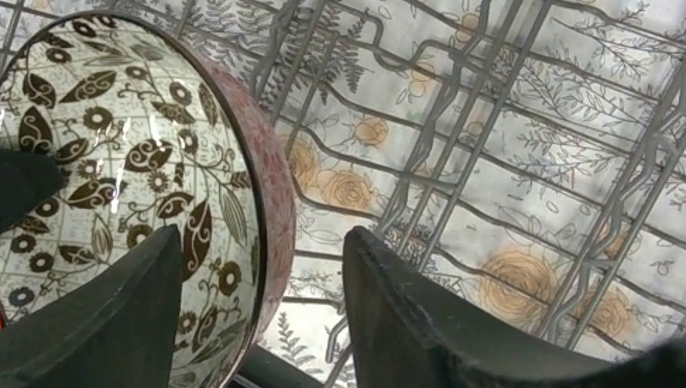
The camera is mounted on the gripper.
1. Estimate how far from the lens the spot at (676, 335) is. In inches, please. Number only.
13.0
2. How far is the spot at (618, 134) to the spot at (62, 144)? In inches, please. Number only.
10.6
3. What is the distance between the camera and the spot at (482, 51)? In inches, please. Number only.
13.4
